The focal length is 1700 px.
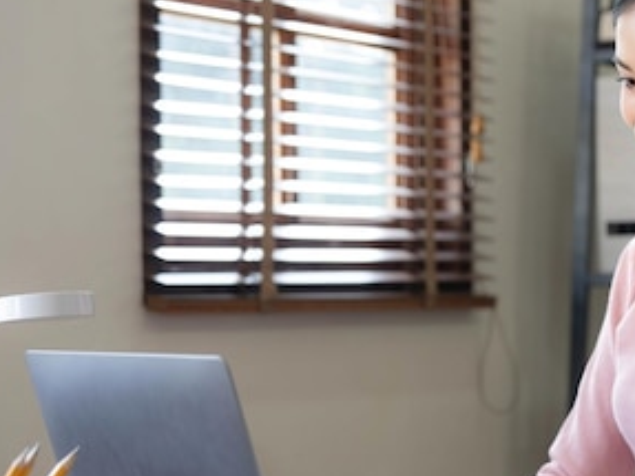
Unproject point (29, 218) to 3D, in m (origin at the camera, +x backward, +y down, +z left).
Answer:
(-2.78, -0.03, 0.46)

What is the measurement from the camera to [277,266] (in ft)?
10.8

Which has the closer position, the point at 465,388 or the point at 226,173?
the point at 226,173

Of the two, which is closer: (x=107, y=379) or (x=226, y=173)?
(x=107, y=379)

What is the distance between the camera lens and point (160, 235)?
9.88 ft

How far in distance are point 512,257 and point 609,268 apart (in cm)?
23

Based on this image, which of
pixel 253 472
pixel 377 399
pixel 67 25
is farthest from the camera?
pixel 377 399

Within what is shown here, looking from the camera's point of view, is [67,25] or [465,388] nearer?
[67,25]

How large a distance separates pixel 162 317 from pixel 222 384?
1.87 metres

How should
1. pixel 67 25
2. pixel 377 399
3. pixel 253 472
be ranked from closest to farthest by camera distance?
1. pixel 253 472
2. pixel 67 25
3. pixel 377 399

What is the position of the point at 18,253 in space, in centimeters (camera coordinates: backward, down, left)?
(-276, 3, 48)

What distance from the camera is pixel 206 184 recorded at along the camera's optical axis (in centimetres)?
311

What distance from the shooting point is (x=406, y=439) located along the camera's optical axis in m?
3.59

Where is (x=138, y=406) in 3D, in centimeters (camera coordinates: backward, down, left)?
(-127, 13, 13)

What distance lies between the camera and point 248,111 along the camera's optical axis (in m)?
3.20

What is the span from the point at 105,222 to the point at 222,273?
31 centimetres

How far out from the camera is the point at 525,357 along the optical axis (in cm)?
394

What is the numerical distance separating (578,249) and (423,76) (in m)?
0.55

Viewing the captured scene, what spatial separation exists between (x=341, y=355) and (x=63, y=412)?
2.03 metres

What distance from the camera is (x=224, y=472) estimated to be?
119 cm

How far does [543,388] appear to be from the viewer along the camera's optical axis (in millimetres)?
4002

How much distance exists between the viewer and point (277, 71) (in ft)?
10.7

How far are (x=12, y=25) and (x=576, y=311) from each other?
1.56 m
